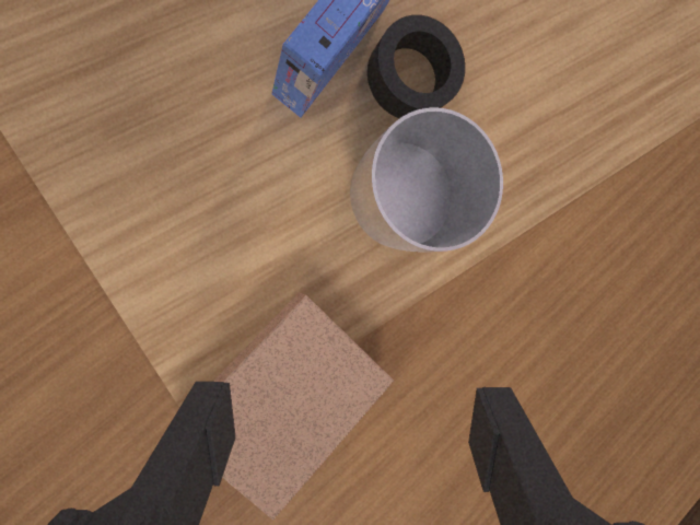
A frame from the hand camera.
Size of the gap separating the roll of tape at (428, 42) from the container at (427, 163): 0.4 in
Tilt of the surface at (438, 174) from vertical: 89°
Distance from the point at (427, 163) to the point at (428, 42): 2.5 in
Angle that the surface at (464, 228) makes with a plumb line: 2°
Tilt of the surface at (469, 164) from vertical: 3°
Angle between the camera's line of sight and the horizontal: 75°
